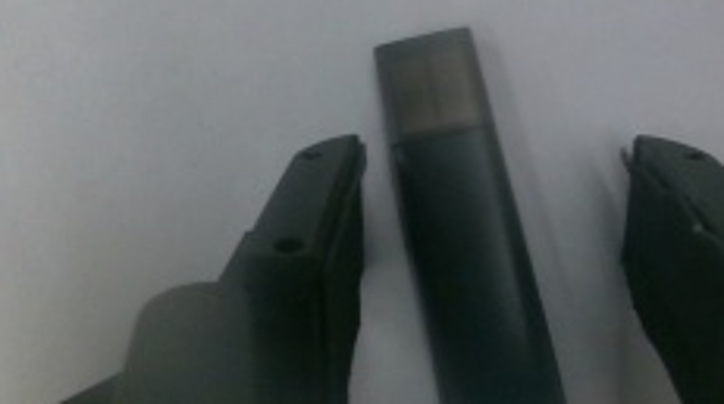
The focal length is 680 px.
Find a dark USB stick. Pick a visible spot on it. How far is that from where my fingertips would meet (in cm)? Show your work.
Where the fingertips would meet: pixel (488, 186), depth ~ 11.2 cm
Dark USB stick: pixel (496, 374), depth ~ 10.1 cm
Forward = object depth - fingertip depth = 10.1 - 11.2 = -1.1 cm
Right of the fingertips ~ 0.0 cm
Down from the fingertips ~ 2.7 cm
Total distance = sqrt(forward**2 + right**2 + down**2) = sqrt((-1.1)**2 + 0.0**2 + 2.7**2) = 2.9 cm
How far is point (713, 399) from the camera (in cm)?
7.2
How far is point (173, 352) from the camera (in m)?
0.058
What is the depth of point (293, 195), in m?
0.080
